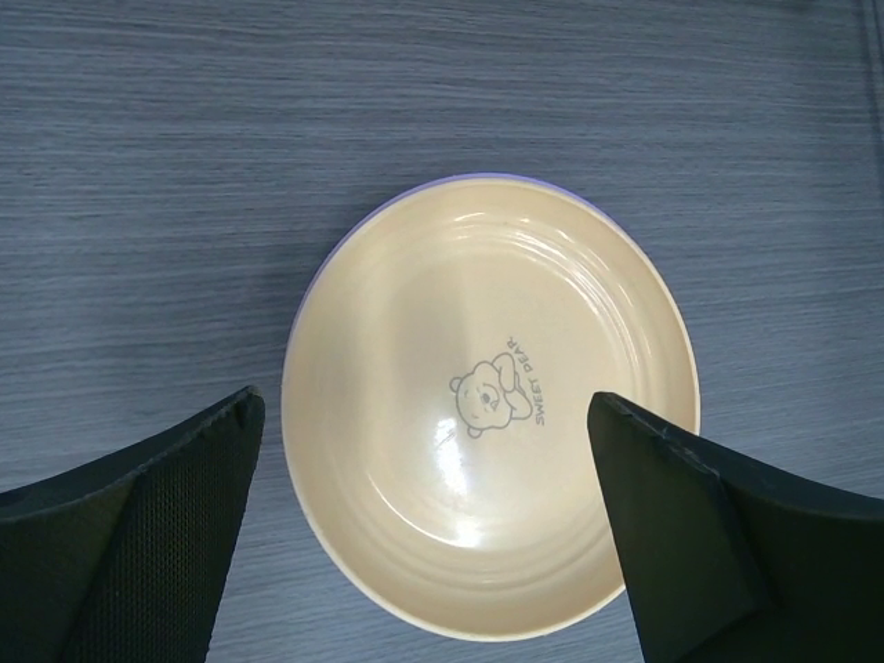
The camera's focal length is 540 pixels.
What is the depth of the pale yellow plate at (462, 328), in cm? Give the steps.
Actual size ≈ 19.4 cm
Edges: (386, 608), (579, 199)
Apparent size = √((579 - 386)² + (608 - 199)²) = 452 px
Distance = focal length · actual size / apparent size = 540 · 19.4 / 452 = 23.2 cm
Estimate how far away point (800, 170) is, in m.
0.332
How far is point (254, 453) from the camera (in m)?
0.143
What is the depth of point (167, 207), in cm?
24.4
